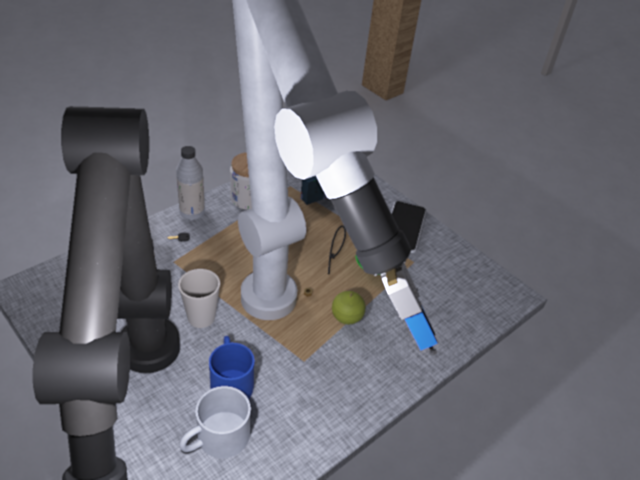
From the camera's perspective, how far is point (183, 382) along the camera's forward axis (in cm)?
114.9

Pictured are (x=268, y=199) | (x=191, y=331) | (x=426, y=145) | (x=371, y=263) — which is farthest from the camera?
(x=426, y=145)

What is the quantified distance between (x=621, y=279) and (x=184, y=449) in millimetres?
2137

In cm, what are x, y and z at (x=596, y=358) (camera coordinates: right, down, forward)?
(97.6, 41.8, 230.8)

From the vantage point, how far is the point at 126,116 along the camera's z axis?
0.790 meters

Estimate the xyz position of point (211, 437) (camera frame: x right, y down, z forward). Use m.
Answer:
(-0.168, 0.306, 1.012)

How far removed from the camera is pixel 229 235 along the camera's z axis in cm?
142.9

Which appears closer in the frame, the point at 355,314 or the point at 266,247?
the point at 266,247

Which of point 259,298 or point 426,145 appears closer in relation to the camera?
point 259,298

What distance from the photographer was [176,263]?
1355 mm

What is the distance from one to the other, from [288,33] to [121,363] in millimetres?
442

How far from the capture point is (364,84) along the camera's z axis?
352.7 cm

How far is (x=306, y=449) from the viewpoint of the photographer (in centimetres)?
107.5

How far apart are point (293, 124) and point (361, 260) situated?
0.190m

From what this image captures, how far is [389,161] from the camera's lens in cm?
306.4

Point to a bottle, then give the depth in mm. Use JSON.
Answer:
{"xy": [190, 185], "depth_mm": 1390}

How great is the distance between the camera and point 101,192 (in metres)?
0.774

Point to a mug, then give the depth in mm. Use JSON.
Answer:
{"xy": [220, 417], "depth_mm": 1101}

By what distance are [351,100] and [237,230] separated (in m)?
0.727
